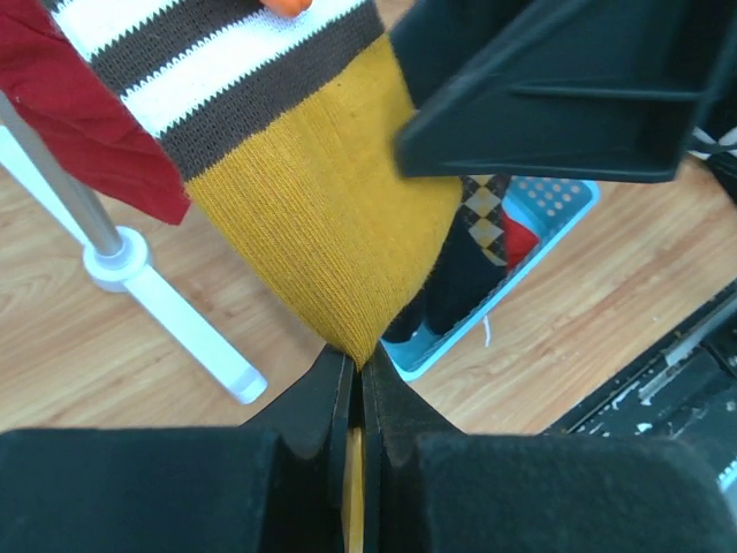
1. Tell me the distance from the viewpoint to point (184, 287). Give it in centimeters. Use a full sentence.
The estimated depth of point (184, 287) from the camera is 47.6 cm.
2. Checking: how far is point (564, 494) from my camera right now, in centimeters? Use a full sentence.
Point (564, 494) lies at roughly 3.1 cm from the camera.
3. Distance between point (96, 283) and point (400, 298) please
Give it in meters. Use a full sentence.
The distance of point (96, 283) from point (400, 298) is about 0.420 m.
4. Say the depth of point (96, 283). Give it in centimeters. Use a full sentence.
The z-distance from the camera to point (96, 283) is 46.1 cm.
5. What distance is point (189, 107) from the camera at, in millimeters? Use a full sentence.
The distance from the camera to point (189, 107) is 101 mm.
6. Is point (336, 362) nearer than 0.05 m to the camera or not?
No.
